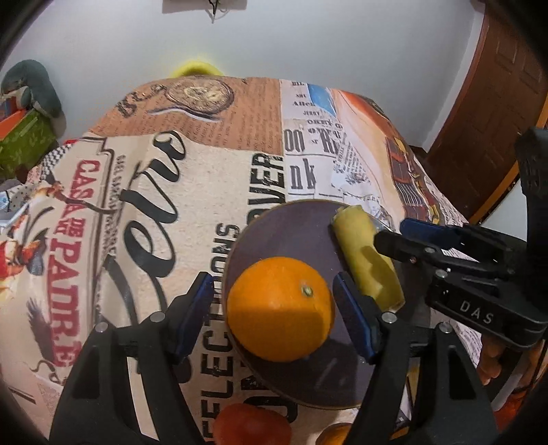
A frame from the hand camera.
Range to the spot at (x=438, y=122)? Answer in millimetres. roughly 1422 millimetres
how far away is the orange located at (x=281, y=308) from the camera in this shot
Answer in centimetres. roughly 10.1 centimetres
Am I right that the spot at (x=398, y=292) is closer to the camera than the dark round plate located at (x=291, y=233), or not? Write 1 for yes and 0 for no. 1
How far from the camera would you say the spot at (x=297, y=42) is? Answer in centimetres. roughly 82.2 centimetres
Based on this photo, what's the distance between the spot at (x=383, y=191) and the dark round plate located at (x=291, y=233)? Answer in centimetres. roughly 15.9 centimetres
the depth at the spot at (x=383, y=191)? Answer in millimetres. roughly 262 millimetres
